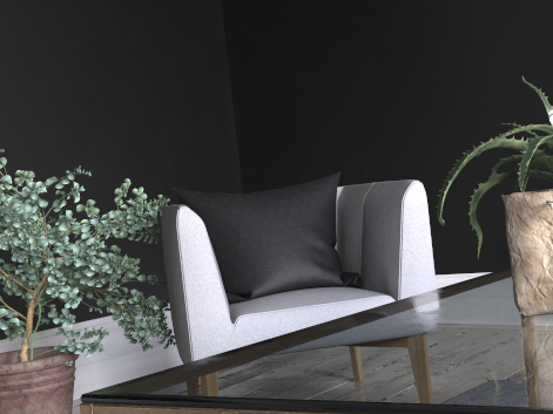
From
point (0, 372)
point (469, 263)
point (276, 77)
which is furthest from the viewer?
point (276, 77)

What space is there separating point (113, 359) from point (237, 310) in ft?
5.66

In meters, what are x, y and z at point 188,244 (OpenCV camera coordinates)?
(-0.26, 0.11, 3.10)

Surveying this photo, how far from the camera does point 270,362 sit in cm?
147

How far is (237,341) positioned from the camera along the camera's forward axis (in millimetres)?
3122

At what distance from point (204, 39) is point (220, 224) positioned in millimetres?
2284

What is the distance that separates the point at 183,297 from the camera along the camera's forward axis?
10.2 feet

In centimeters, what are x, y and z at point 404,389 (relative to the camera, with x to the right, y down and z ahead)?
(14, 21, 117)

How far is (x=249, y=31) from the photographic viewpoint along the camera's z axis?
221 inches

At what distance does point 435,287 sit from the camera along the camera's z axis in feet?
10.7

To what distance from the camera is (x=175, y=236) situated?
3127 mm

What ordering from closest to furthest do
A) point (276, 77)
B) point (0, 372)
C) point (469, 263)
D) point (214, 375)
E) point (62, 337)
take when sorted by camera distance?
point (214, 375) < point (0, 372) < point (62, 337) < point (469, 263) < point (276, 77)

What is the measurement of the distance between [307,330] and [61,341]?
3.02m

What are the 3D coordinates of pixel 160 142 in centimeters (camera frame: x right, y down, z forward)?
(-58, -32, 523)

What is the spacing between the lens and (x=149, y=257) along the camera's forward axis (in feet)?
16.7

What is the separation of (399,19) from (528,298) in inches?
142

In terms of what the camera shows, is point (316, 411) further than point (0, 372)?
No

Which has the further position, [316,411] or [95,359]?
[95,359]

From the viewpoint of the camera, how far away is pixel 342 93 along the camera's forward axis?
528cm

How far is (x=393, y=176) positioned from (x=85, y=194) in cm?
150

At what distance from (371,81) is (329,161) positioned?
0.48 meters

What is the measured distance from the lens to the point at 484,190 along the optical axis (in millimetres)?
1695

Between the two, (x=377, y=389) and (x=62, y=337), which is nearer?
(x=377, y=389)
